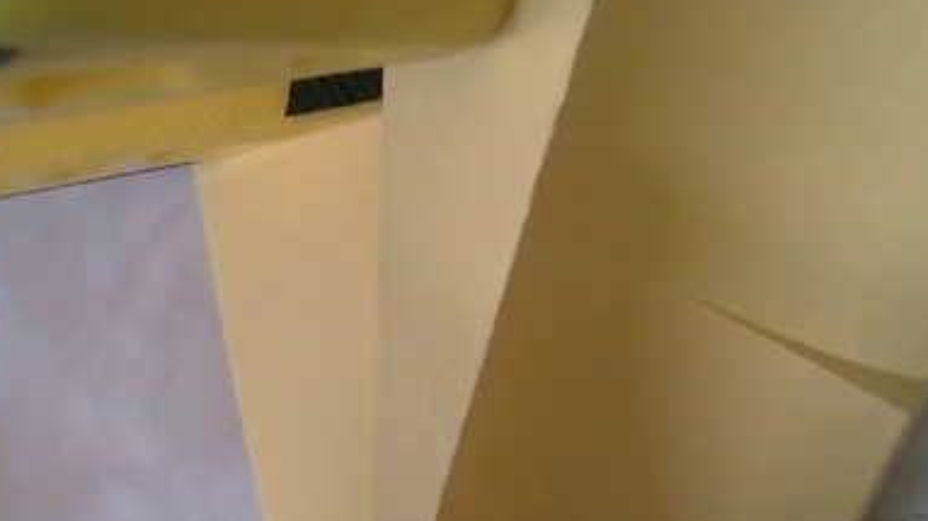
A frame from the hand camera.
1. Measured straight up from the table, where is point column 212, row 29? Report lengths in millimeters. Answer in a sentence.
It's 53 millimeters up.
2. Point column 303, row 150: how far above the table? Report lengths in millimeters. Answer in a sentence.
Its height is 0 millimeters.
